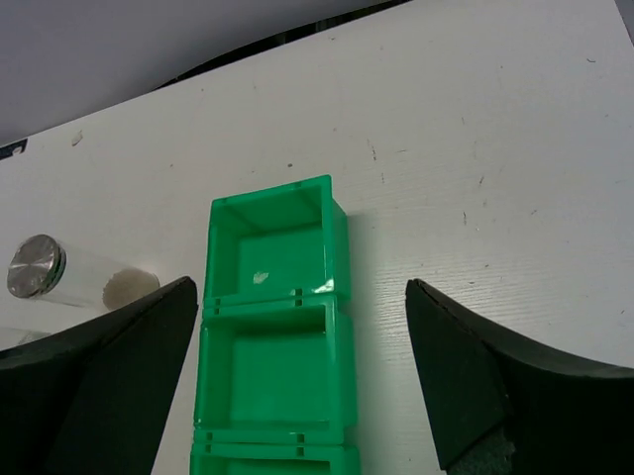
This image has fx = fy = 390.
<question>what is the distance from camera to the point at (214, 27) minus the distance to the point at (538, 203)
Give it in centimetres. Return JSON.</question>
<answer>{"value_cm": 23.3}</answer>
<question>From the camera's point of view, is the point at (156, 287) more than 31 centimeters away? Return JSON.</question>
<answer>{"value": true}</answer>
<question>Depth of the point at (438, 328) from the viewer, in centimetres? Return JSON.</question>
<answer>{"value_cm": 11.0}</answer>
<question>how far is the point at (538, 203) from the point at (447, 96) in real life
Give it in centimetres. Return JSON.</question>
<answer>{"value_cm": 16.7}</answer>
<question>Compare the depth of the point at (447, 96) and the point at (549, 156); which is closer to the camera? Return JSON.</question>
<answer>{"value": "point at (549, 156)"}</answer>
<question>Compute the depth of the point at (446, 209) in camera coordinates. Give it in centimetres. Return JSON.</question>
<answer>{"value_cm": 41.0}</answer>
